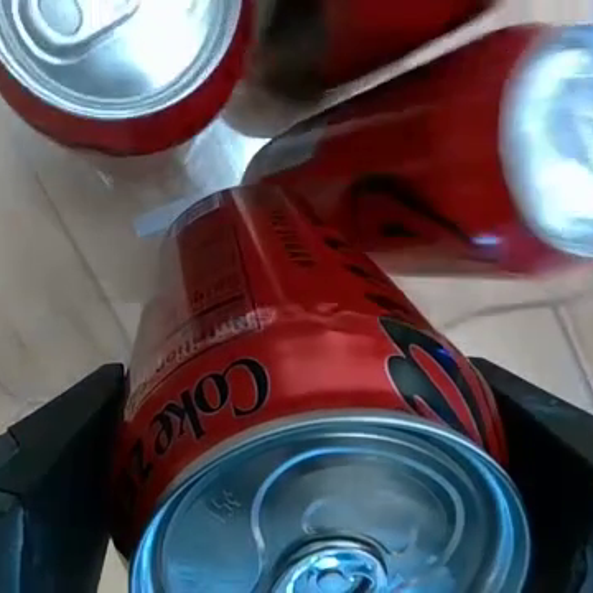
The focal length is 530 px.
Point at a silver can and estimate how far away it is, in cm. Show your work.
Location: (348, 501)
Endpoints: (163, 501), (521, 501)
Size in the image = 521 - 163 = 358 px
Actual size ≈ 4.6 cm
Depth = focal length * actual size / size in the image = 530 * 4.6 / 358 = 6.8 cm
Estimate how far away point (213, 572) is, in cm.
7.3
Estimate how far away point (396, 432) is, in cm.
6.5
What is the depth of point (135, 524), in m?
0.071
